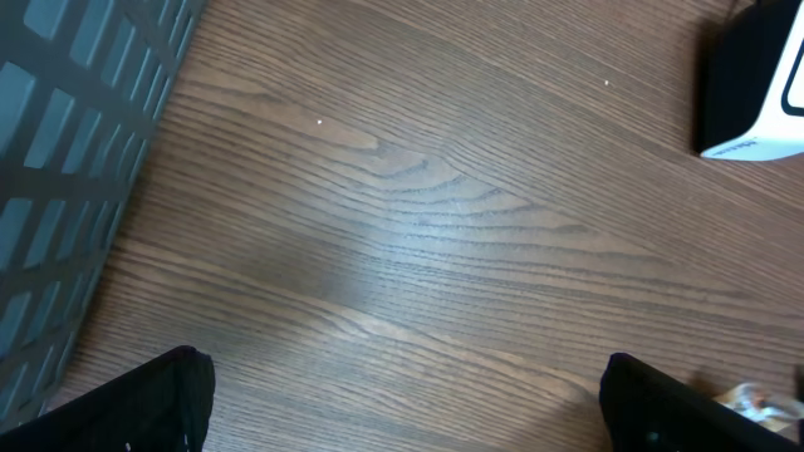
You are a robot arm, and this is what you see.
gripper line to the grey basket at 93,52, vertical (wrist cam): Up: 65 mm
the grey basket at 93,52 depth along approach from the jaw tips: 78 mm
L/R of the grey basket at 93,52 w.r.t. gripper: Left
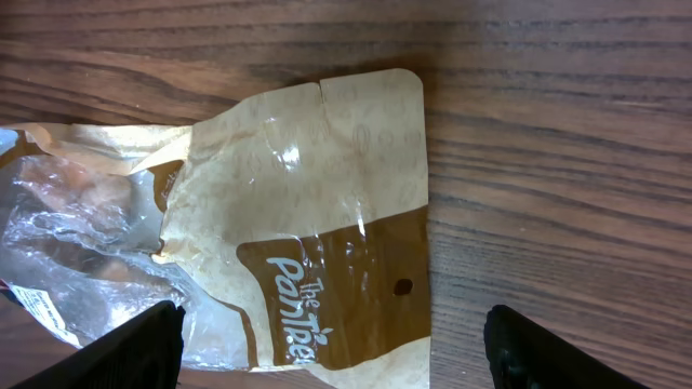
gripper line to the packet at 294,236, vertical (wrist cam): Up: 12 mm
the packet at 294,236 depth along approach from the jaw tips: 24 mm
L/R of the packet at 294,236 w.r.t. gripper: Left
